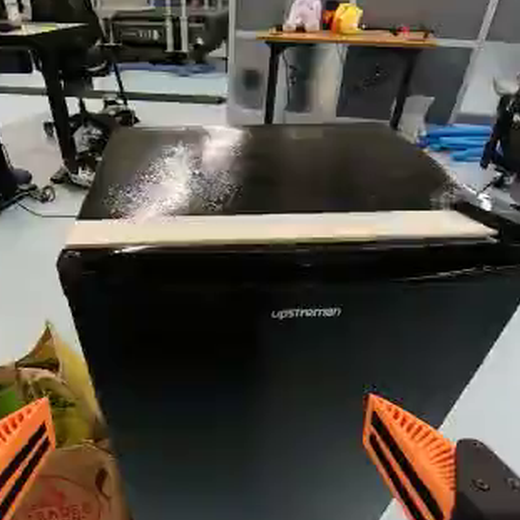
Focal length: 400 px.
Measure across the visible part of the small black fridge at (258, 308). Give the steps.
Physical size ~ 70.0 cm
Edges: (130, 502), (379, 127)
Apparent size = sqrt((379 - 130)**2 + (502 - 127)**2) = 450 px
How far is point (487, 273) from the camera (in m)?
0.373
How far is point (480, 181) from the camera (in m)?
2.411
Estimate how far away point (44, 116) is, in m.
3.493
